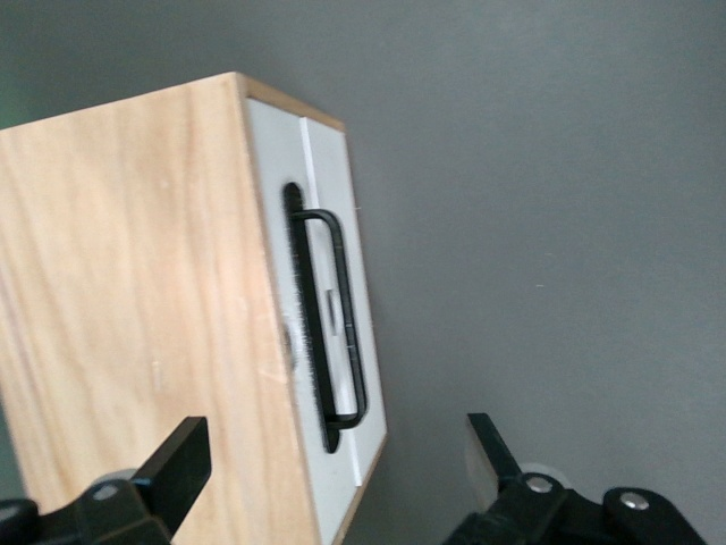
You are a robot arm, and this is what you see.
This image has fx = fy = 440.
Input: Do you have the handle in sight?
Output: Yes
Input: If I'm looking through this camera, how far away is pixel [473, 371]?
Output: 46.5 centimeters
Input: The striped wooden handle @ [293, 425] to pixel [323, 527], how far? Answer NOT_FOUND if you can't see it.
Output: NOT_FOUND
